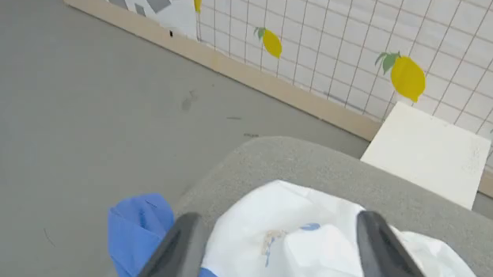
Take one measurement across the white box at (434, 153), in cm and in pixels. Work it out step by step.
Actual size: about 21.6 cm
Edge pixels: (379, 128), (482, 175)
Size in pixels = sqrt((482 - 379)^2 + (175 - 128)^2) = 113 px
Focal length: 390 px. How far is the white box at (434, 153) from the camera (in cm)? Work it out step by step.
Depth = focal length * actual size / size in pixels = 390 * 21.6 / 113 = 74.5 cm
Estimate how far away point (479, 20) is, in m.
0.683
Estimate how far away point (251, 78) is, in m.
1.042
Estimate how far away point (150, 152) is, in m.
0.909
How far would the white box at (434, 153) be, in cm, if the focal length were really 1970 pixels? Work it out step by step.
Depth = focal length * actual size / size in pixels = 1970 * 21.6 / 113 = 376.6 cm
